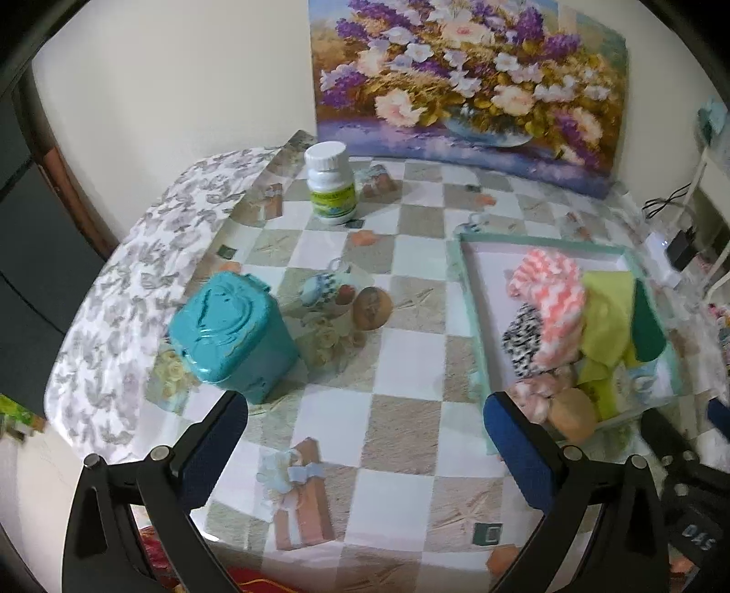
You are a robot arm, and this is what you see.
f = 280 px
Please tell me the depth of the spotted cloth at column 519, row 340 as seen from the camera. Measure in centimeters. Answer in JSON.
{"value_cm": 21.9}
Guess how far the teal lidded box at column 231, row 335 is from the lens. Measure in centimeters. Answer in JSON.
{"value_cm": 17.7}
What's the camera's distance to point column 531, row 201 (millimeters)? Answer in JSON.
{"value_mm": 368}
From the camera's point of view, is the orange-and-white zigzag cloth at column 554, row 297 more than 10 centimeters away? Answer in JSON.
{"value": true}
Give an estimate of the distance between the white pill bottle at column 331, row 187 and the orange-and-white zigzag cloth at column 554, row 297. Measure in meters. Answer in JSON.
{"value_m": 0.262}
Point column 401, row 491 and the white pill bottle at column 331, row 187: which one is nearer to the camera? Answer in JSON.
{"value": "point column 401, row 491"}
